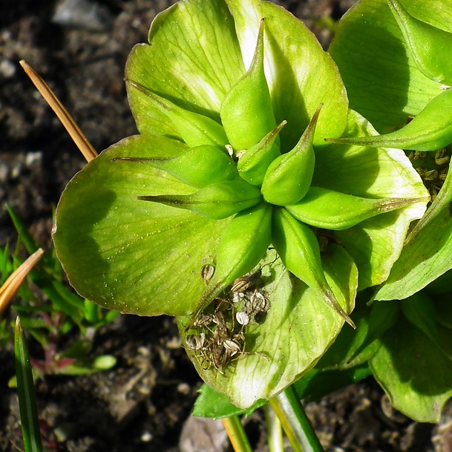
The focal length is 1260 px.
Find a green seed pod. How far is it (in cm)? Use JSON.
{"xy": [341, 208], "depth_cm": 19.0}
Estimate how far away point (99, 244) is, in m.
0.20
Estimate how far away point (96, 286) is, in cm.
19.8
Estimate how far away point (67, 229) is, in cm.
19.7
